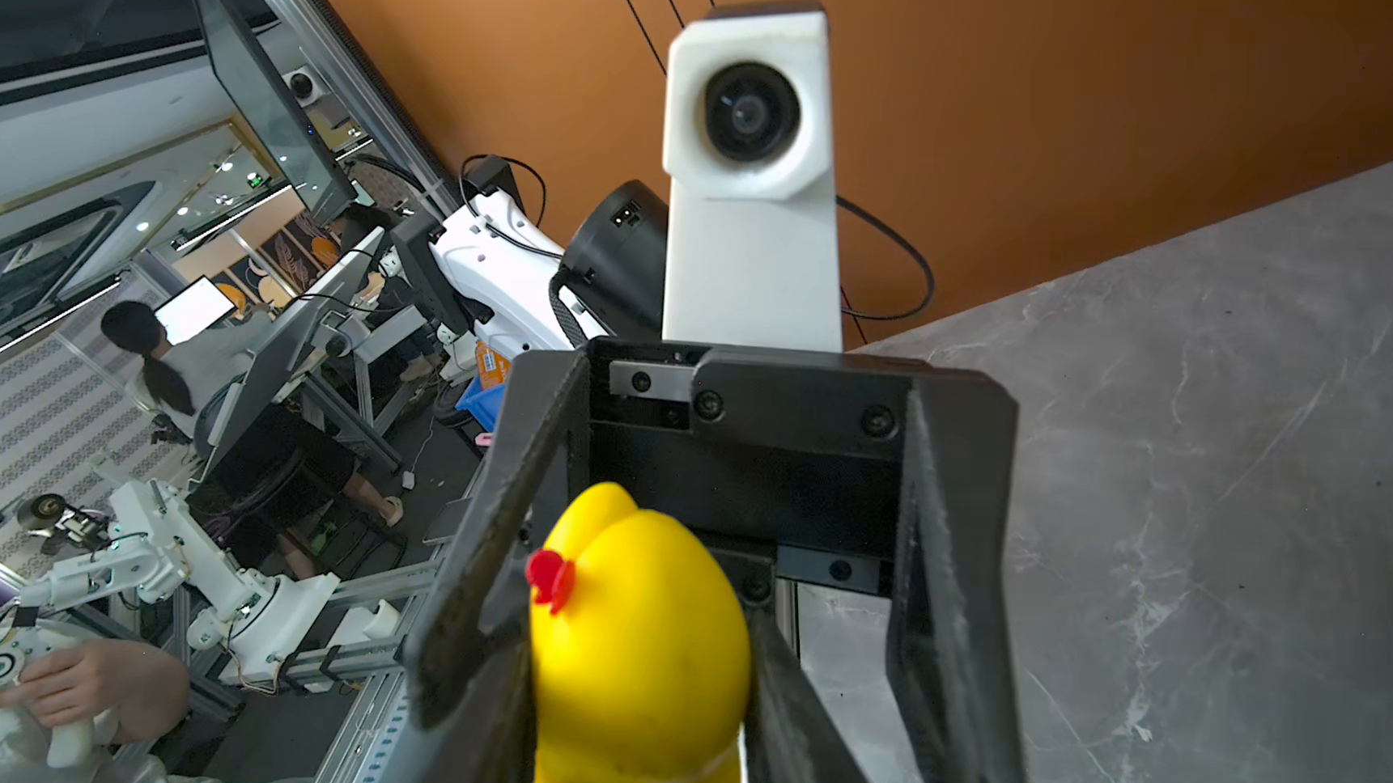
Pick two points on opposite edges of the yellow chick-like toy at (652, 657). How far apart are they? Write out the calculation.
Actual size ≈ 3.2 cm
Edge pixels: (532, 660), (749, 656)
Apparent size = √((749 − 532)² + (660 − 656)²) = 217 px
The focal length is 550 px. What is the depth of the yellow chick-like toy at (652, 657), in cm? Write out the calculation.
Distance from the camera = focal length × actual size / apparent size = 550 × 3.2 / 217 = 8.1 cm
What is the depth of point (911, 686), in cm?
9.2
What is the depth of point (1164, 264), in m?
0.516
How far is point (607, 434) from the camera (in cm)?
15.5
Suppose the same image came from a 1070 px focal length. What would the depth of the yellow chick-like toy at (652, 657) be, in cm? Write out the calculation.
Distance from the camera = focal length × actual size / apparent size = 1070 × 3.2 / 217 = 15.8 cm
